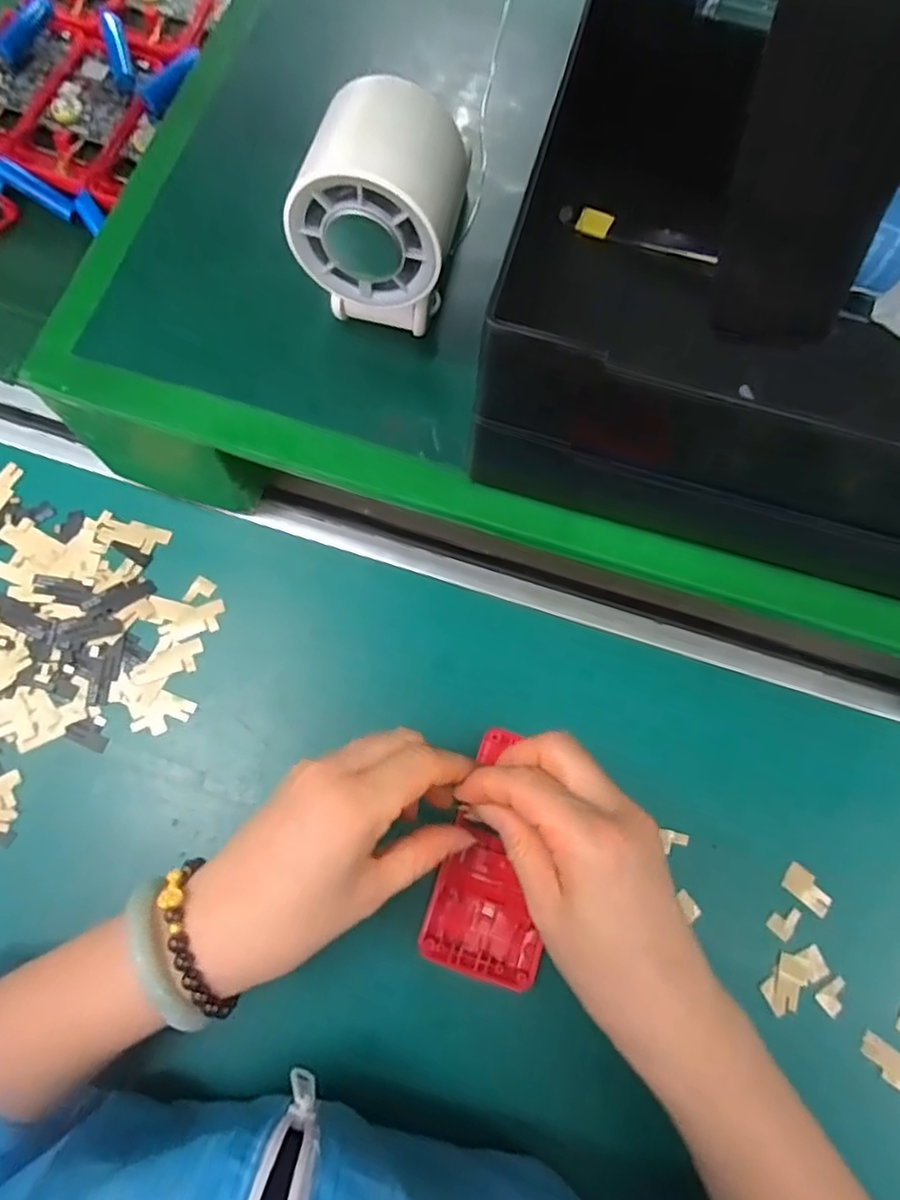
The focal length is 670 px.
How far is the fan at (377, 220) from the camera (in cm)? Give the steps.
Endpoints: (404, 78), (345, 319)
Real size ≈ 10.4 cm
Size in the image = √((404 − 345)² + (319 − 78)²) = 248 px
Depth = focal length × real size ÷ size in the image = 670 × 10.4 ÷ 248 = 28.1 cm
